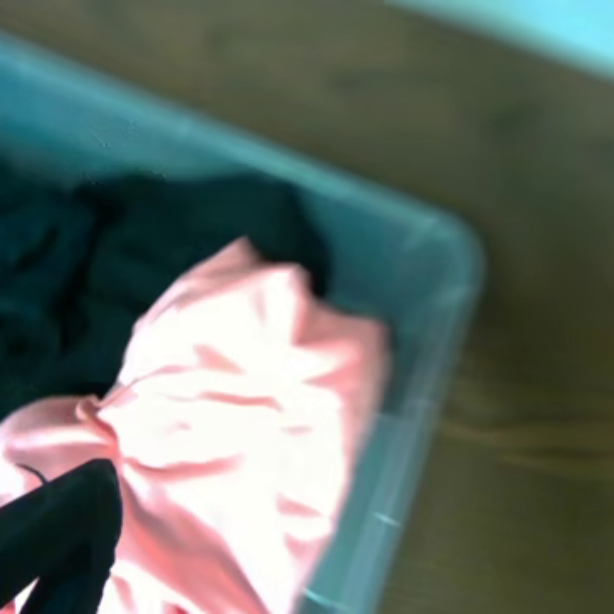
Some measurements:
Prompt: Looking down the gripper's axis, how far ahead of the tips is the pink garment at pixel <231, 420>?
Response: Roughly 13.1 cm.

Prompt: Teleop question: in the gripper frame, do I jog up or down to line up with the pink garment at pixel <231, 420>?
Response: Down.

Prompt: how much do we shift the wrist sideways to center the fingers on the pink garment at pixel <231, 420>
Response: Left: 6.7 cm.

